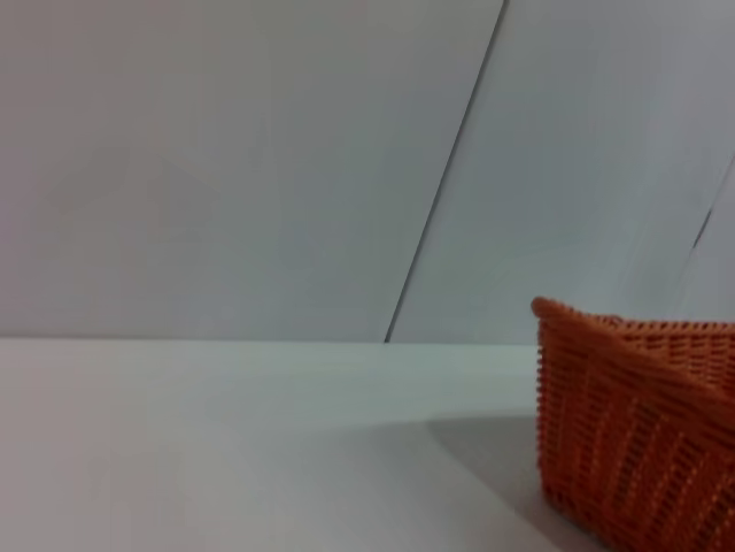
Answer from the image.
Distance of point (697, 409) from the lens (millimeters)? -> about 293 mm
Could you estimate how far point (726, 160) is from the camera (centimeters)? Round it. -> about 69 cm
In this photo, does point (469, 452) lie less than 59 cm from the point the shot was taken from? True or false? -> true
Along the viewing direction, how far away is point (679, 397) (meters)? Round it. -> about 0.30 m
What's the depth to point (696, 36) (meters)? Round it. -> about 0.57 m
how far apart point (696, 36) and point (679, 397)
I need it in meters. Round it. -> about 0.40 m
